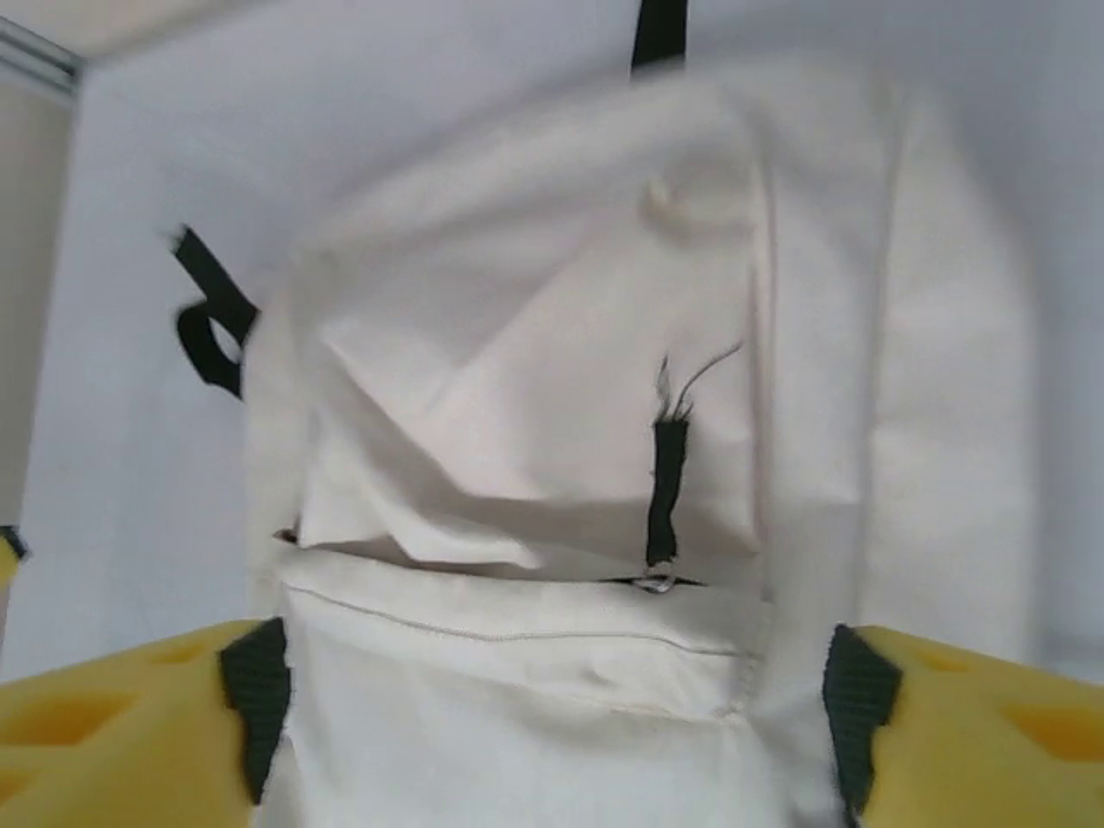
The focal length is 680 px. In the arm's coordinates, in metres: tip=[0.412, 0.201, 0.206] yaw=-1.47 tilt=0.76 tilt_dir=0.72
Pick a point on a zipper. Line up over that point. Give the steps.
Zipper: at (664, 492)
Where the gripper would land: (753, 574)
Error right in the image: about -0.026 m
Error up in the image: about 0.024 m
Image right, in the arm's axes = (cos(yaw), sin(yaw)) = (cos(-1.47), sin(-1.47)) = (0.101, -0.995)
Image up, in the arm's axes = (-sin(yaw), cos(yaw)) = (0.995, 0.101)
Move = error right * image right + error up * image up = -0.026 * (0.101, -0.995) + 0.024 * (0.995, 0.101) = (0.021, 0.028) m
Goal = tip + move = (0.412, 0.201) + (0.021, 0.028) = (0.433, 0.229) m
Distance to move = sqrt(0.021^2 + 0.028^2) = 0.035 m
Lined up before moving (within 0.02 m)? 0.035 >= 0.02, so no
